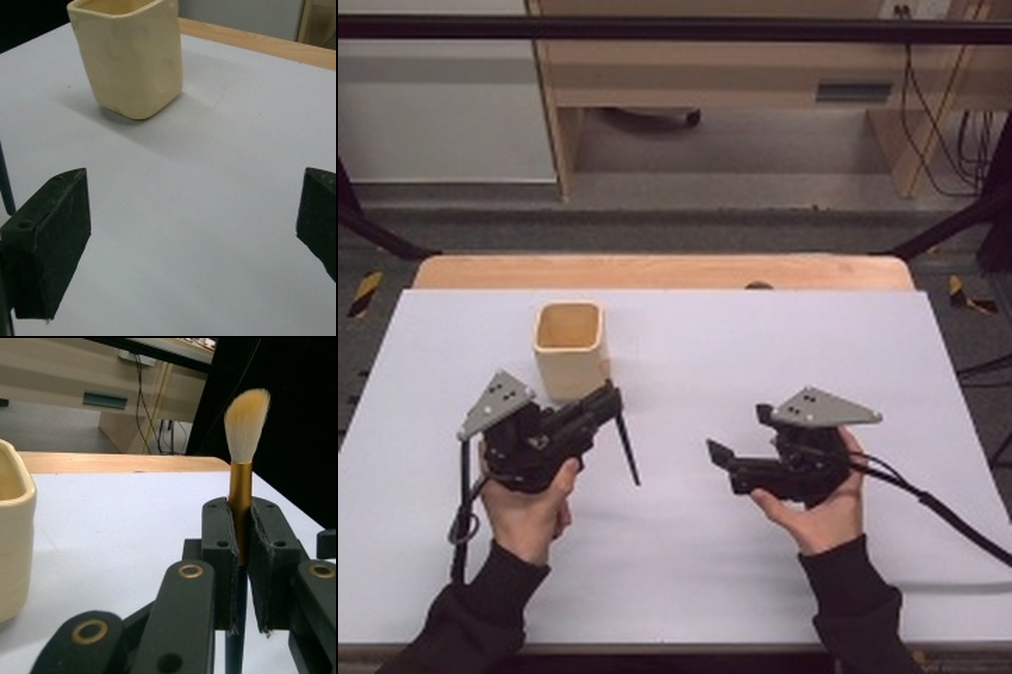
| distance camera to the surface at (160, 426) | 5.7 ft |
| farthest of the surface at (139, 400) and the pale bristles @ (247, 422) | The surface at (139, 400) |
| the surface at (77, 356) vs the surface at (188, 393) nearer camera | The surface at (77, 356) |
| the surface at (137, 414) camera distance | 5.2 ft |
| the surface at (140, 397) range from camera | 5.0 ft |
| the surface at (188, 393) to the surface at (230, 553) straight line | 5.5 ft |
